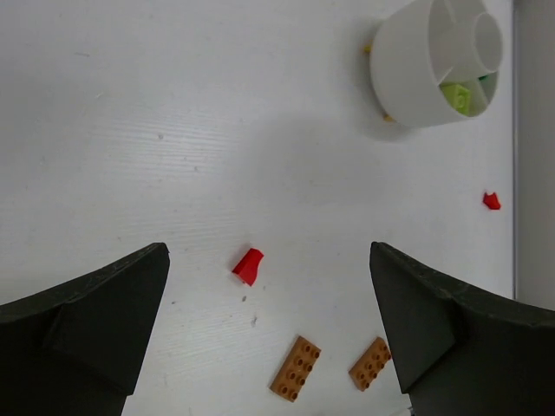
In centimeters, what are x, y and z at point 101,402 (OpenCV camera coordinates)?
(-5.1, 5.4, 9.6)

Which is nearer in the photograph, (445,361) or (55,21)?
(445,361)

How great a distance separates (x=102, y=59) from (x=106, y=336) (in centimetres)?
25.0

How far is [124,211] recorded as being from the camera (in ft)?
0.92

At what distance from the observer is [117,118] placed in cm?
27.5

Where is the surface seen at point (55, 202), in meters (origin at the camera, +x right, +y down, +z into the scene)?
(-0.170, -0.008, 0.254)

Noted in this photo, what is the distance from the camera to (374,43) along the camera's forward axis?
40.6 centimetres

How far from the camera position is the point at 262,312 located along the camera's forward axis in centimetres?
35.2

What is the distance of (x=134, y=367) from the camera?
11.7 cm

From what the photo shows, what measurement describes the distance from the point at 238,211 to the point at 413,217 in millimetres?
271

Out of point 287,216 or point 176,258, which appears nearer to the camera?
point 176,258

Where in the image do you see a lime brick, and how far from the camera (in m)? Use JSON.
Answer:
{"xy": [460, 96], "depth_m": 0.392}

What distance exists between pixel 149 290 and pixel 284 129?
0.26 m

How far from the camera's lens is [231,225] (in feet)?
1.09

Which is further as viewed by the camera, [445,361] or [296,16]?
[296,16]

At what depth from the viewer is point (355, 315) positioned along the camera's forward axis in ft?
1.38

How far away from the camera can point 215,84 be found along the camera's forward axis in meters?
0.32

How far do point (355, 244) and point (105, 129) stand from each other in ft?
0.97
